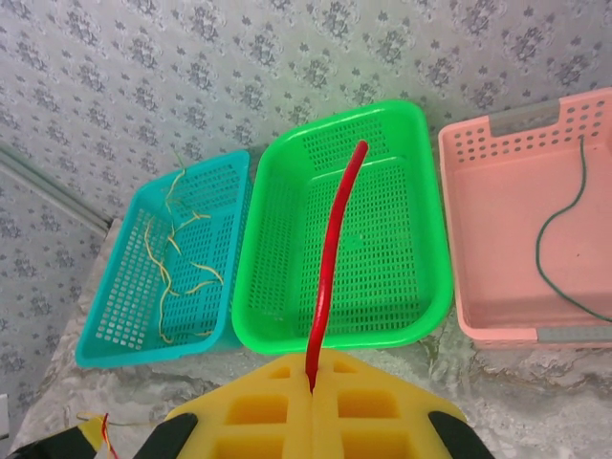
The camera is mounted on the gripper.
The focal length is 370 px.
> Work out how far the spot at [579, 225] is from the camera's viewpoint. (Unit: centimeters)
44.3 cm.
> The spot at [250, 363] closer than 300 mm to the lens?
No.
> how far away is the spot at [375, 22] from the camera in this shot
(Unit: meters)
0.502 m.
